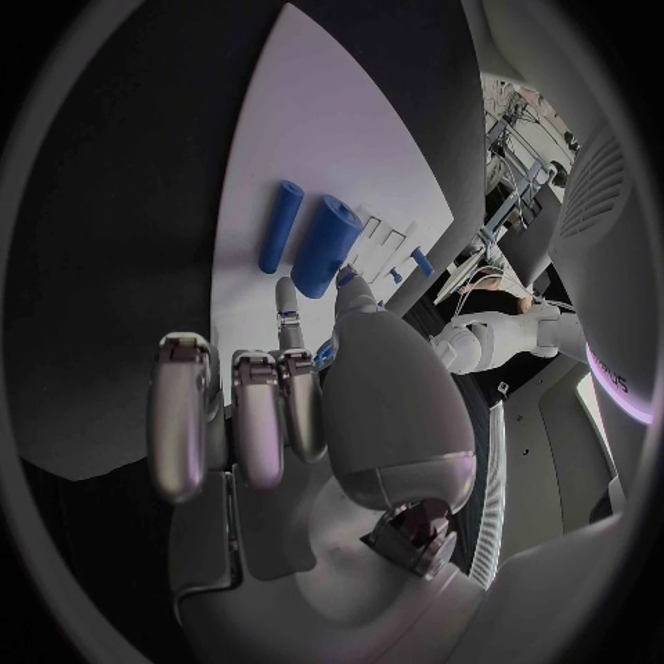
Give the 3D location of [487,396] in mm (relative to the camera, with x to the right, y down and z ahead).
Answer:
(2538, 829, 2233)

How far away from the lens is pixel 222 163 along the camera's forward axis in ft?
0.24

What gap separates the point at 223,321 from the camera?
153 millimetres

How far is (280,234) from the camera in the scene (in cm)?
11.1

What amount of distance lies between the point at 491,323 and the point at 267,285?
1.547 feet

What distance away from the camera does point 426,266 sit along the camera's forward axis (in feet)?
0.86

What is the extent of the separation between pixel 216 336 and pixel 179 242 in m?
0.09

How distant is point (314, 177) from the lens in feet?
0.35

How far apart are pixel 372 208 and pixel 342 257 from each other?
66 millimetres

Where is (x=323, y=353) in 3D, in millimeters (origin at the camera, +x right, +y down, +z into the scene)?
(-8, 37, 383)

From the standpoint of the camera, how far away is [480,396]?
7.006 ft

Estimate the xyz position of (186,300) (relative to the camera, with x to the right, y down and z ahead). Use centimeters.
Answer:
(-10.5, -1.8, 11.6)

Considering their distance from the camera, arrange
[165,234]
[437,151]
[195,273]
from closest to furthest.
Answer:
1. [165,234]
2. [195,273]
3. [437,151]

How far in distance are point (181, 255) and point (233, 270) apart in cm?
3.7

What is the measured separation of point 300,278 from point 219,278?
0.204 ft

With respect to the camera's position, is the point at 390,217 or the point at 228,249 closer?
the point at 228,249

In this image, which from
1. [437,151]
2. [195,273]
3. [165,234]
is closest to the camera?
[165,234]

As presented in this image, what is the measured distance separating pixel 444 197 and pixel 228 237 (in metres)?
0.29

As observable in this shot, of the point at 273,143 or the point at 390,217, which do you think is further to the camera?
the point at 390,217

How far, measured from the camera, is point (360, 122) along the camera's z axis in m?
0.09

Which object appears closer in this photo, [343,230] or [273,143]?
[273,143]

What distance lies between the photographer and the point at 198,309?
130mm

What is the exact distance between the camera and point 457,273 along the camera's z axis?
135.4 cm
